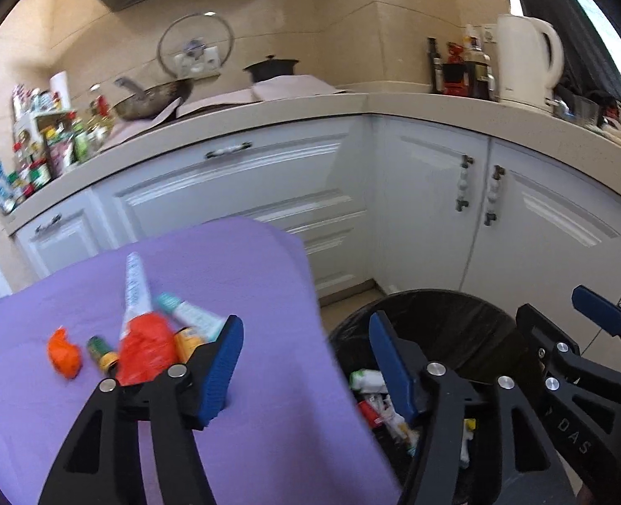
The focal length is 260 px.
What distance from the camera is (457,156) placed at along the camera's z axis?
1.412 feet

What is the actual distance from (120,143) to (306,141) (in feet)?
1.661

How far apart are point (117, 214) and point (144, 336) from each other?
22.65 inches

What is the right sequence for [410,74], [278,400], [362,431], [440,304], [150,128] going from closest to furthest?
1. [362,431]
2. [278,400]
3. [440,304]
4. [150,128]
5. [410,74]

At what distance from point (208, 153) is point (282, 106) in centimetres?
21.2

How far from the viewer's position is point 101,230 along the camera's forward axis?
524mm

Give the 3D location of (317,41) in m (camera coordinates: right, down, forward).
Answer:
(0.041, -0.999, 0.902)

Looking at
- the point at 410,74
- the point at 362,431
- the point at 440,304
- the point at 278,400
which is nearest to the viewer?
the point at 362,431

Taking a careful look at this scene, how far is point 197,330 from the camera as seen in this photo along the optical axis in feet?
0.620

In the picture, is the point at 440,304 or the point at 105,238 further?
the point at 105,238

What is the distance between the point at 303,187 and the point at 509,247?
540 millimetres

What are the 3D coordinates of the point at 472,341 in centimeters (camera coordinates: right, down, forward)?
(21.4, 11.6, 27.4)

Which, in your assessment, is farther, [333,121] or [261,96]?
[333,121]

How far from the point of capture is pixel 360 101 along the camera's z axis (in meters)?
0.603

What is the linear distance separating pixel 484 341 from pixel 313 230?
0.601 metres

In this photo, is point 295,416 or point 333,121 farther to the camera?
point 333,121

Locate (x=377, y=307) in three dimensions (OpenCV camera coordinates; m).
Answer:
(0.085, 0.069, 0.311)

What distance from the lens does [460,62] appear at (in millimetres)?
576

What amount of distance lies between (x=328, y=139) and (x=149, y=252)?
532 mm

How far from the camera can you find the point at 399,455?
208 mm

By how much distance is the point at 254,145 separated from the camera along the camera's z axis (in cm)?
58.8

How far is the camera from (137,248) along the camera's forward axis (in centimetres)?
33.5

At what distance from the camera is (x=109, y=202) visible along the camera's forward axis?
509 millimetres
